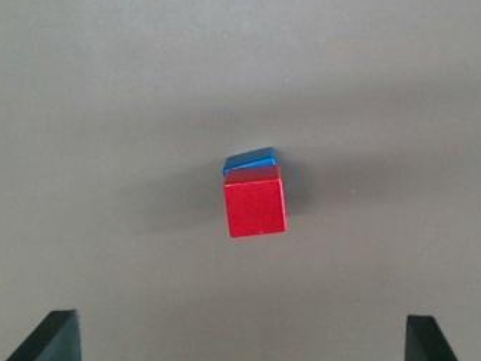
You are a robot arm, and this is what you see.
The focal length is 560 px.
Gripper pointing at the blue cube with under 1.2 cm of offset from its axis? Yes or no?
no
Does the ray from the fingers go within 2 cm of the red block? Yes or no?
no
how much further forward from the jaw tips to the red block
about 30.4 cm
